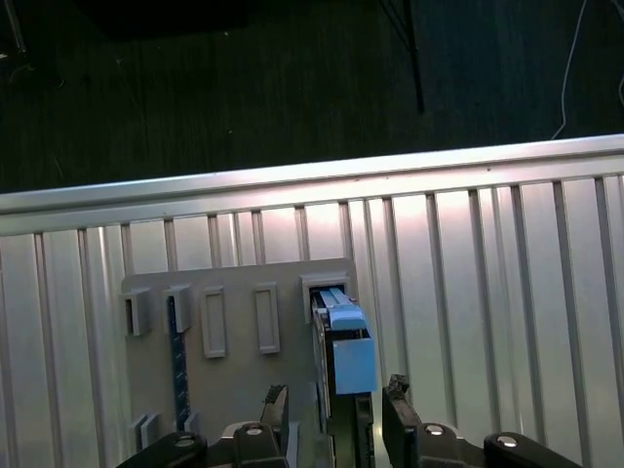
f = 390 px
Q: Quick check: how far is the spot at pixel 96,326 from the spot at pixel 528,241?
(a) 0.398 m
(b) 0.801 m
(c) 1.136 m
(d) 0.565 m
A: a
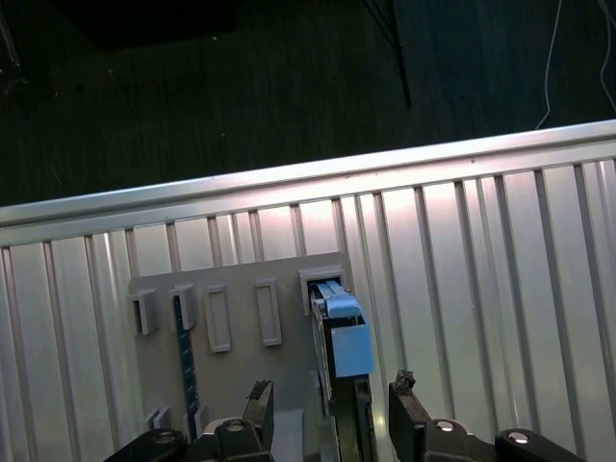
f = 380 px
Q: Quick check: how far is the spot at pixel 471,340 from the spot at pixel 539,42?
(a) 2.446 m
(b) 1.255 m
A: b
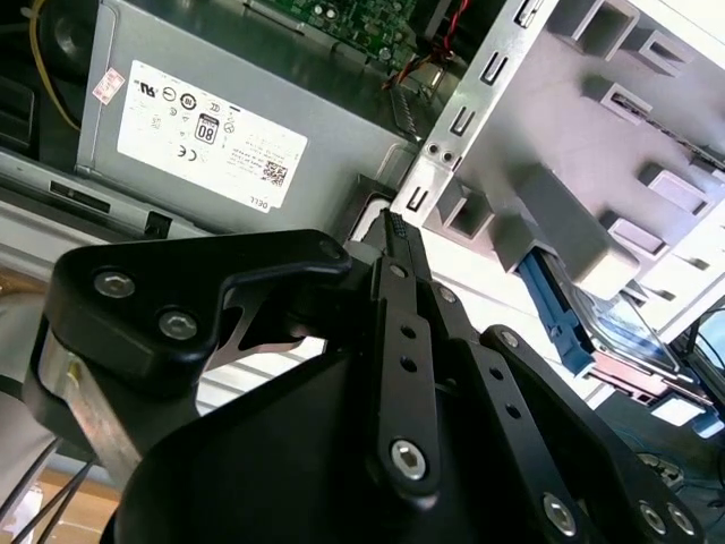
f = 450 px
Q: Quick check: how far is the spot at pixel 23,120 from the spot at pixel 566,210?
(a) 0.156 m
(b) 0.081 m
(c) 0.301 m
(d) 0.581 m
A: c
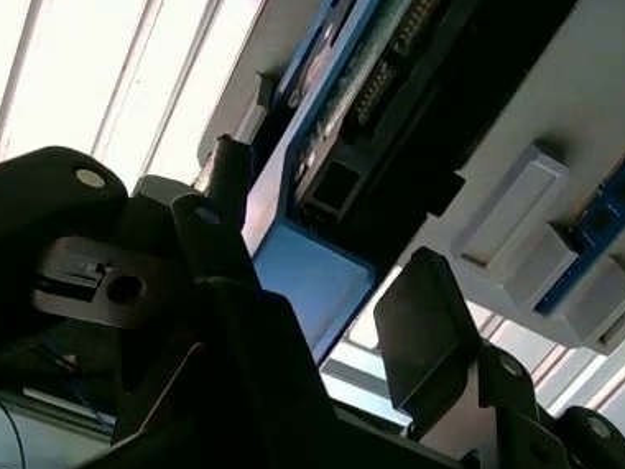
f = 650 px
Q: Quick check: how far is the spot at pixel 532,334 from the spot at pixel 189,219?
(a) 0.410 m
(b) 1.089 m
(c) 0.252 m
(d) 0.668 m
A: c
